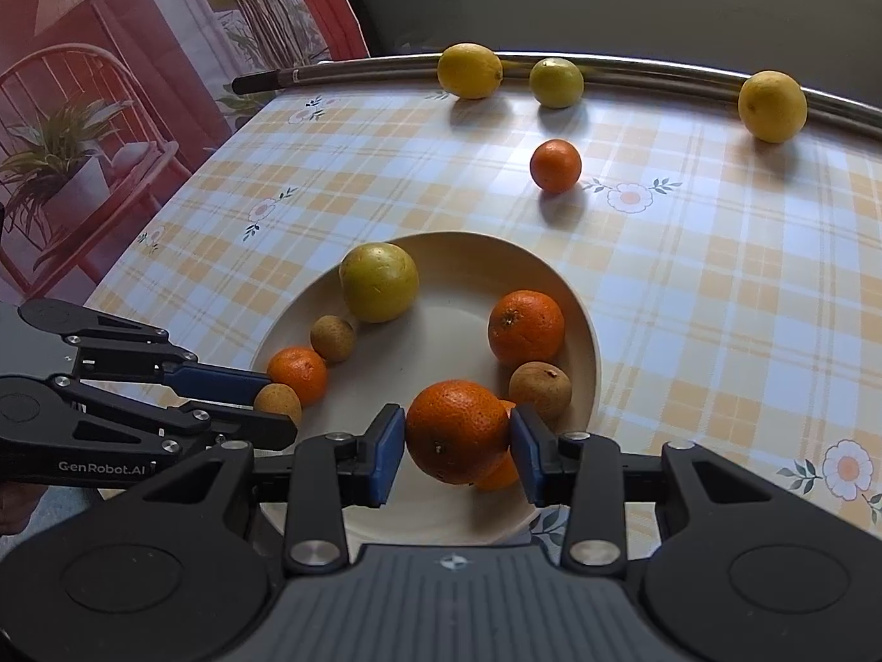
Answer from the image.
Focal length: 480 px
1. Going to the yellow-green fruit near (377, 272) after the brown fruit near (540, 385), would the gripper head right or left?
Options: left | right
left
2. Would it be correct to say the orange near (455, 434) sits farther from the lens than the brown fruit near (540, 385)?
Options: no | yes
no
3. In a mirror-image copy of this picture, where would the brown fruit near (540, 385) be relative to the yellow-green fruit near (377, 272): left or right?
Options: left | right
left
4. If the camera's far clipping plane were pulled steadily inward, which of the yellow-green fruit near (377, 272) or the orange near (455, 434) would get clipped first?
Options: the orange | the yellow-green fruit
the yellow-green fruit
